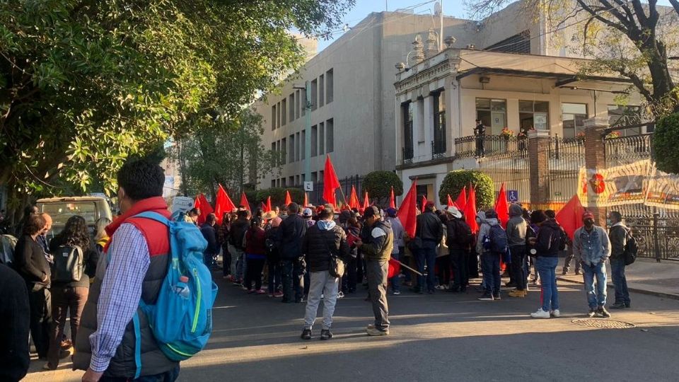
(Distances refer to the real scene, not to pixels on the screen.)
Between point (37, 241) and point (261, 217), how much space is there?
240 inches

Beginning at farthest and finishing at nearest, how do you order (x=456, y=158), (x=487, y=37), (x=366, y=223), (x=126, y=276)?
(x=487, y=37) → (x=456, y=158) → (x=366, y=223) → (x=126, y=276)

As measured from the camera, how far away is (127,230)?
2.67 meters

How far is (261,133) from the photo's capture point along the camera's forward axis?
40875 millimetres

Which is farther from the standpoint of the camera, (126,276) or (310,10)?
(310,10)

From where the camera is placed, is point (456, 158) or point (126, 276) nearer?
point (126, 276)

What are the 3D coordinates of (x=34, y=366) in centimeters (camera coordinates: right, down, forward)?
(-353, 203, 629)

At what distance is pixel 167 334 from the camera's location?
2615mm

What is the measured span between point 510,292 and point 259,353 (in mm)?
6216

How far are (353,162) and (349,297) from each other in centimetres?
2578

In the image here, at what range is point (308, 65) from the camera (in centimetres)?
4362

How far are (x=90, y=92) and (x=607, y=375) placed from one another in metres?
7.26

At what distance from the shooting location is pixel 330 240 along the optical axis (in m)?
7.38

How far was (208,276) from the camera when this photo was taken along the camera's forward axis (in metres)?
2.80

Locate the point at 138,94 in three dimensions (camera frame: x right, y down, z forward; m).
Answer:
(-2.71, -1.30, 7.32)

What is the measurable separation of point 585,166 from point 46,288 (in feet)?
50.0

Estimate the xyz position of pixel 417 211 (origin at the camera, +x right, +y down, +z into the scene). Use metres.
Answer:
(1.86, 0.48, 12.94)

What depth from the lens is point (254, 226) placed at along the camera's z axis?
11.6 m

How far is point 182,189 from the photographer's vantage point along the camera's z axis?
4506 cm

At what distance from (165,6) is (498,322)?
7363 millimetres

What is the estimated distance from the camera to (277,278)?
11625 millimetres

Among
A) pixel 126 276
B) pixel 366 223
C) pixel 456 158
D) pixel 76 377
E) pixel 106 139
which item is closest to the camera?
pixel 126 276

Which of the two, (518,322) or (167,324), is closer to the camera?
(167,324)
